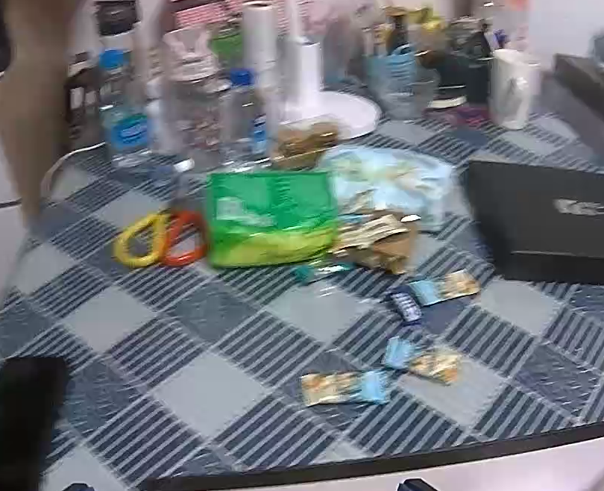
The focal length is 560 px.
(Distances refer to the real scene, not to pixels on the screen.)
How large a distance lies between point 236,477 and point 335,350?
22.8cm

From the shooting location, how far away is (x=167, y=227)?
64.2 cm

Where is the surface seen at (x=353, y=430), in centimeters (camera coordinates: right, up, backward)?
(4.2, -14.3, -41.7)

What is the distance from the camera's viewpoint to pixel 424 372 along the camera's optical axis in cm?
45.7

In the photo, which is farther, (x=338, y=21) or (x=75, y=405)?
(x=338, y=21)

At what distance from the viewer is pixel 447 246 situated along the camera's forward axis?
61.3 cm

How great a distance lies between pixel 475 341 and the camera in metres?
0.50

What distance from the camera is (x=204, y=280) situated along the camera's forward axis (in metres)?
0.56

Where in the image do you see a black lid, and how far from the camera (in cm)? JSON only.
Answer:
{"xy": [586, 228], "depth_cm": 59.1}

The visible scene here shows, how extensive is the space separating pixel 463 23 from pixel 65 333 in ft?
2.69

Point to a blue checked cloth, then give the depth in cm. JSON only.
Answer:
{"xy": [183, 385], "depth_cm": 45.4}

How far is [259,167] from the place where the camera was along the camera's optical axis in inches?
29.07

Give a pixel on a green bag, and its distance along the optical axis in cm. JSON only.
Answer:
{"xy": [269, 217], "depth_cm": 56.7}

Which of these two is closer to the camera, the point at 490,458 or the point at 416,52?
the point at 490,458

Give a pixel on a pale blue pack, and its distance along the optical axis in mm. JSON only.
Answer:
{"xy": [392, 183], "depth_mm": 627}

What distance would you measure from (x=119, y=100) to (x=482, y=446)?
0.65 m

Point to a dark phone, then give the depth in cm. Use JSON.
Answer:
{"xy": [12, 430], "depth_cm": 39.7}

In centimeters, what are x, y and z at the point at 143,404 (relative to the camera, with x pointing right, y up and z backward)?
(-13.2, -13.0, -43.7)

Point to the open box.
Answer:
[392, 480]

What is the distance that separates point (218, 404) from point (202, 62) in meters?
0.43

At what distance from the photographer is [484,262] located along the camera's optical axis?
593mm

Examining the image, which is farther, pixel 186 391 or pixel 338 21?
pixel 338 21

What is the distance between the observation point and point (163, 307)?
0.53 meters
